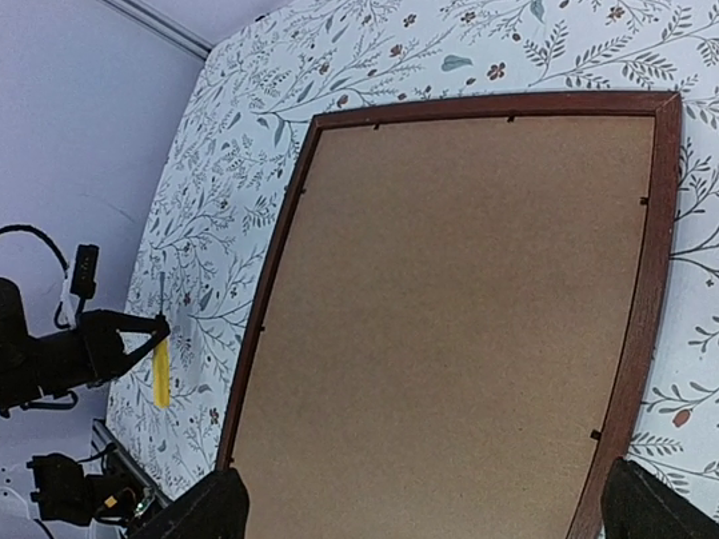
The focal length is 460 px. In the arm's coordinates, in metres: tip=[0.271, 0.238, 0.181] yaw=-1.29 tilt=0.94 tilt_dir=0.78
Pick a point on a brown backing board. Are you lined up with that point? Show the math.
Brown backing board: pixel (652, 106)
Where the gripper would land, going straight down: (591, 443)
Gap right in the image ≈ 0.071 m
Gap up in the image ≈ 0.189 m
Image right, in the arm's axes = (cos(yaw), sin(yaw)) = (cos(-1.29), sin(-1.29)) = (0.277, -0.961)
Image up, in the arm's axes = (-sin(yaw), cos(yaw)) = (0.961, 0.277)
Move = gap right × image right + gap up × image up = 0.071 × (0.277, -0.961) + 0.189 × (0.961, 0.277) = (0.201, -0.016) m
Goal = tip + move = (0.271, 0.238) + (0.201, -0.016) = (0.472, 0.222) m
Distance to move = √(0.201² + (-0.016)²) = 0.202 m
Lined up (within 0.02 m)? 0.202 ≥ 0.02, so no
